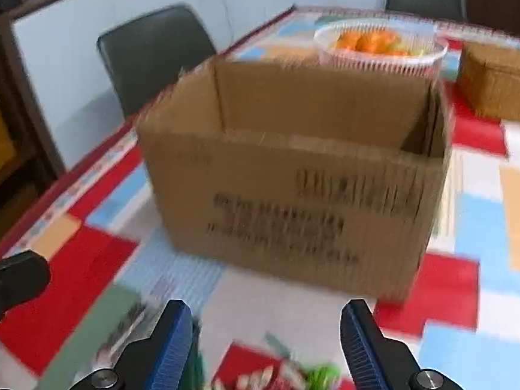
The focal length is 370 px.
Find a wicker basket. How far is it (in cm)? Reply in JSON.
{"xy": [508, 84], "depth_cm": 47.5}
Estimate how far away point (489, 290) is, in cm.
29.9
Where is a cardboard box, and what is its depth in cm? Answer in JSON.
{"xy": [285, 171], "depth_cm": 24.3}
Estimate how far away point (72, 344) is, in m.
0.299
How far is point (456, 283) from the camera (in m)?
0.312
